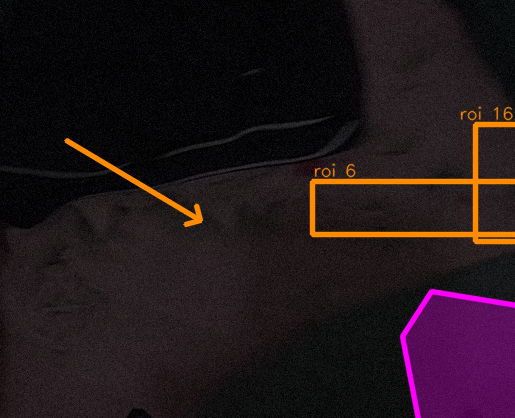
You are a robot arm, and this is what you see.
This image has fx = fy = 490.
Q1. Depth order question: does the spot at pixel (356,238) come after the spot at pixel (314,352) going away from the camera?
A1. yes

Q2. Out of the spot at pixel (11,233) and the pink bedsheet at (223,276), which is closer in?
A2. pink bedsheet at (223,276)

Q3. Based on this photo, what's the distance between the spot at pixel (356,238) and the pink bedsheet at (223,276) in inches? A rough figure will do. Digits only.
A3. 3

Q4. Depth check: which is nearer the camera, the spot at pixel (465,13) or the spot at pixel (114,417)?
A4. spot at pixel (114,417)

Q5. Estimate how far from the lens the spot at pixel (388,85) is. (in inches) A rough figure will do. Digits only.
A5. 11

